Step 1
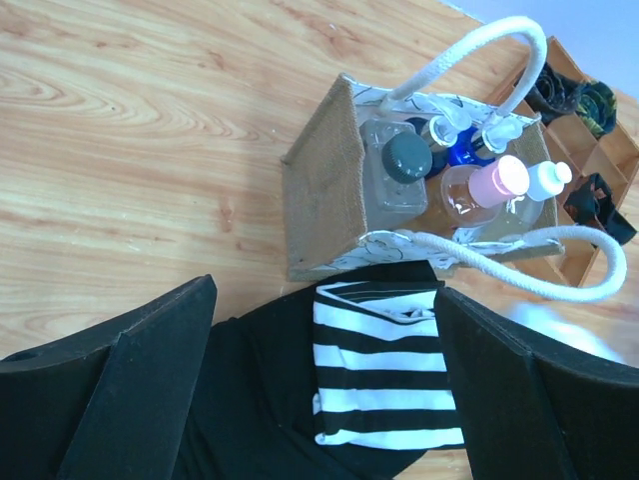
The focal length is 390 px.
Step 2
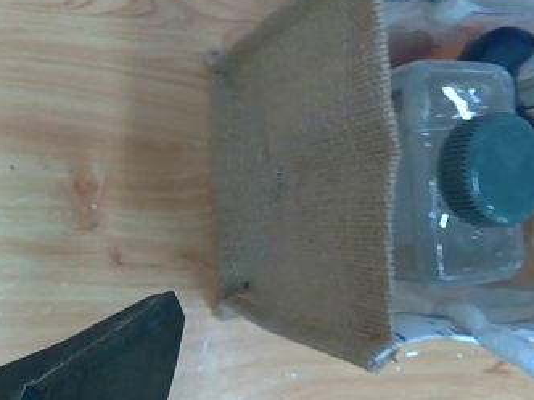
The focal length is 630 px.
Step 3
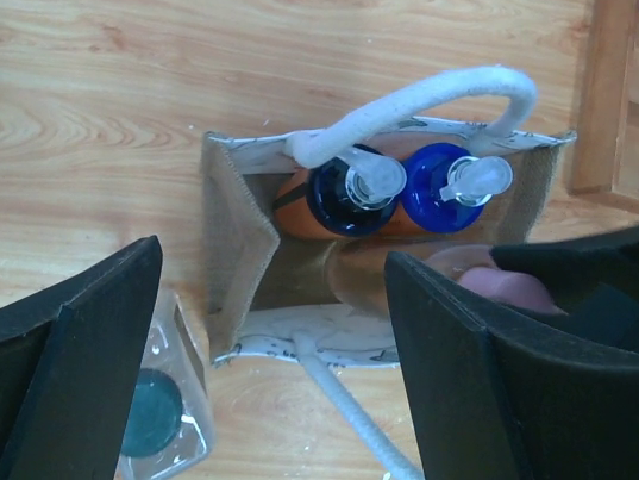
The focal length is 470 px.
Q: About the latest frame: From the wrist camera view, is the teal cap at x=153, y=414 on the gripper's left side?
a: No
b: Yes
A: b
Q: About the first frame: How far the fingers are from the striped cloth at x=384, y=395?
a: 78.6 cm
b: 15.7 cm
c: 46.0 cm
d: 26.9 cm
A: d
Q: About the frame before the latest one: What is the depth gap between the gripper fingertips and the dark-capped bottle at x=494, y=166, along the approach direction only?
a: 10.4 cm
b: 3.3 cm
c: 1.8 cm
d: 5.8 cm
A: d
